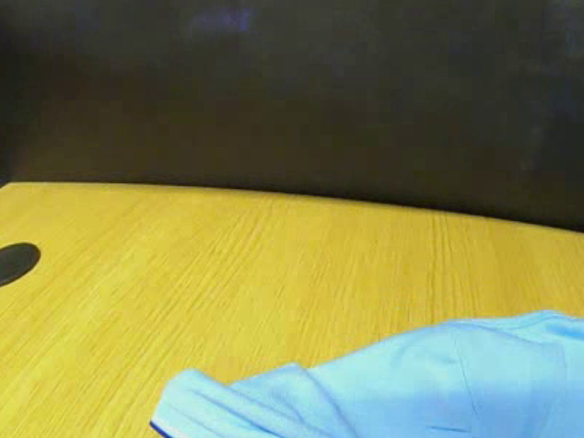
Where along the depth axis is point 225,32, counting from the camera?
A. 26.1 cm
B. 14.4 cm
A
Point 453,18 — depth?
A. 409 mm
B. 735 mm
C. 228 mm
C
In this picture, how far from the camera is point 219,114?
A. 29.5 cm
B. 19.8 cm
A
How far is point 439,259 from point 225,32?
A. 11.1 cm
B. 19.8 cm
B
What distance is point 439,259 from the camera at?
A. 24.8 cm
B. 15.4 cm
A
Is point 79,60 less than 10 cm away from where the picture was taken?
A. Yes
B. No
B
